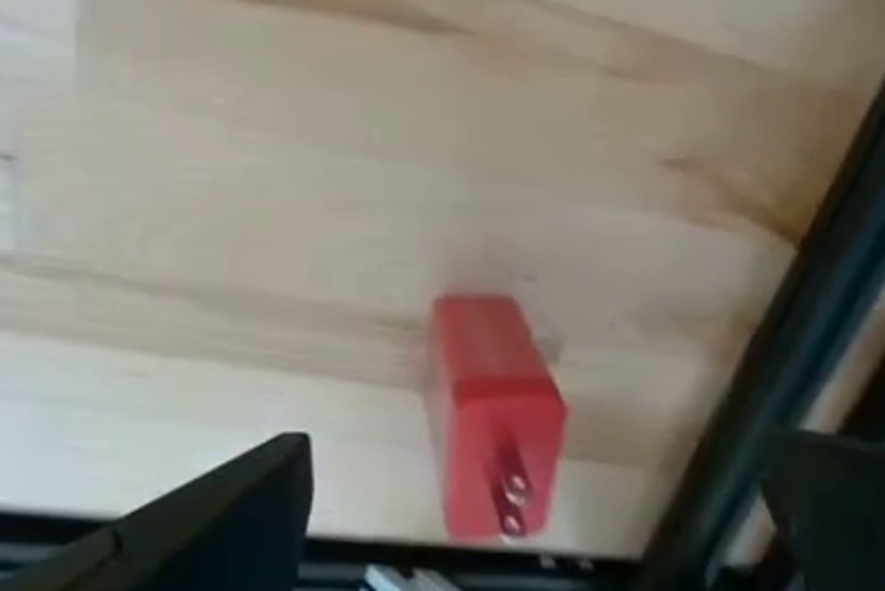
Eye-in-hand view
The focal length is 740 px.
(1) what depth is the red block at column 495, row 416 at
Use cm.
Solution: 18.0 centimeters.
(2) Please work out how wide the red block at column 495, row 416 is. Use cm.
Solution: 2.9 centimeters.
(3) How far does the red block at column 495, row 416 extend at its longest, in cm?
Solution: 7.1 centimeters.
